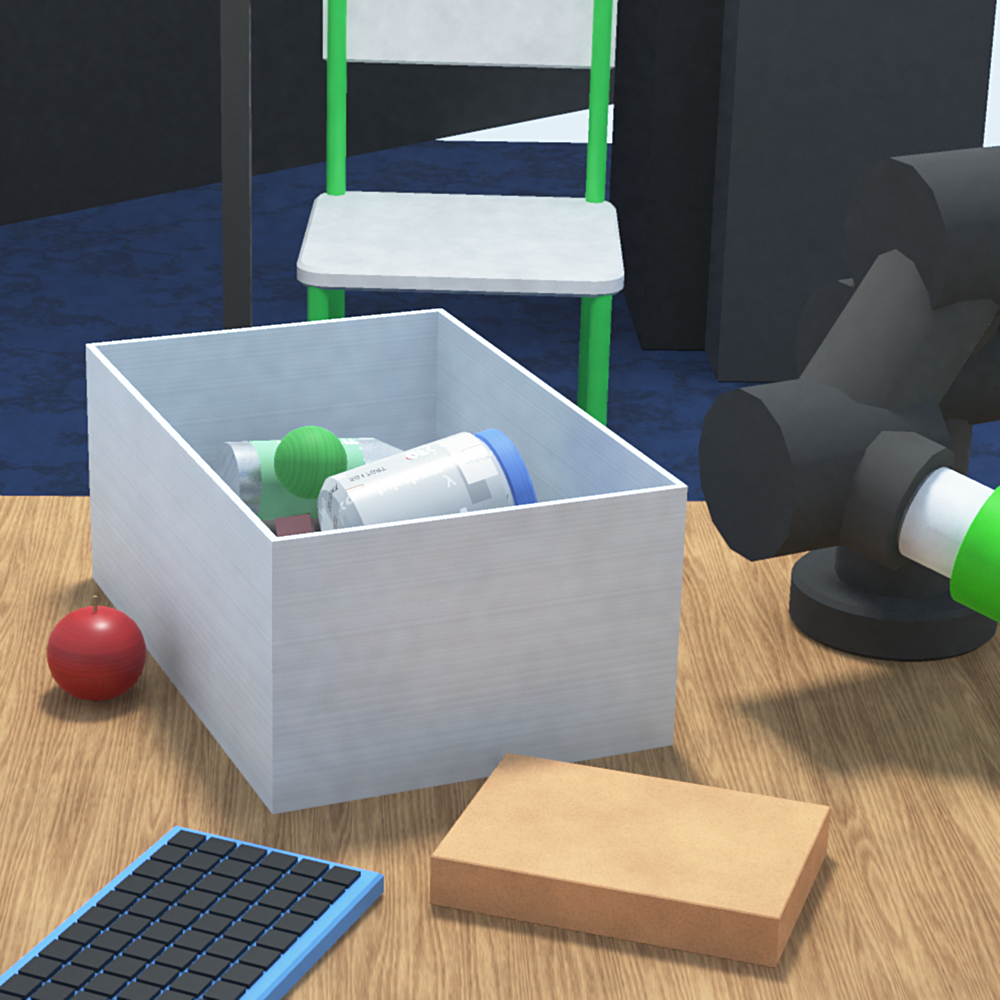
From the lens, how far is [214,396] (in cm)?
188.5

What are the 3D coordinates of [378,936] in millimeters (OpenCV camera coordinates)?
(-65, 232, 1449)

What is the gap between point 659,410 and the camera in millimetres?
4537

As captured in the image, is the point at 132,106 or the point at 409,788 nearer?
the point at 409,788

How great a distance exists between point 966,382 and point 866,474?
0.488 ft

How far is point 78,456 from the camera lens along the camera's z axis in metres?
4.252

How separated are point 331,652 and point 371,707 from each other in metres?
0.046

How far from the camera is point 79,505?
6.649 ft

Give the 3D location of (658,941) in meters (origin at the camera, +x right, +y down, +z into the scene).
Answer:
(0.084, 0.234, 1.445)

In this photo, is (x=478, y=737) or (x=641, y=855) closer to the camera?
(x=641, y=855)

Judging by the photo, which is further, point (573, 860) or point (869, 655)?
point (869, 655)

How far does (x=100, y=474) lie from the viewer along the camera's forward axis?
6.049 feet

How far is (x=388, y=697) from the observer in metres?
1.580

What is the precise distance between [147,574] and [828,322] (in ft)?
1.549

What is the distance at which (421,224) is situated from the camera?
12.614 feet

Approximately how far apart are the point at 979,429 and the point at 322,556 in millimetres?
3095

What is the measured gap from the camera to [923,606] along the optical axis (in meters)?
1.801
